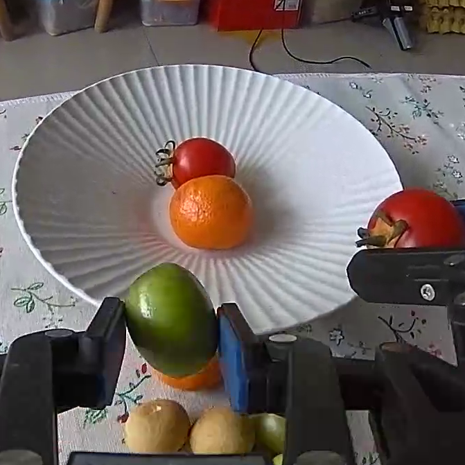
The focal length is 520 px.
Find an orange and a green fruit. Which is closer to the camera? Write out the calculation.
Orange: pixel (211, 213), depth ~ 25.1 cm
Green fruit: pixel (172, 320), depth ~ 14.0 cm
Depths: 14.0 < 25.1
Closer to the camera: green fruit
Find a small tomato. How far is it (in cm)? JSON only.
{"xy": [203, 161], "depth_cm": 28.5}
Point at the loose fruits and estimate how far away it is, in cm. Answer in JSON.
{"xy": [159, 426], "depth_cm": 19.1}
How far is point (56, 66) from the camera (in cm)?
108.6
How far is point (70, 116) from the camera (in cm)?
30.7
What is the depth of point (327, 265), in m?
0.243
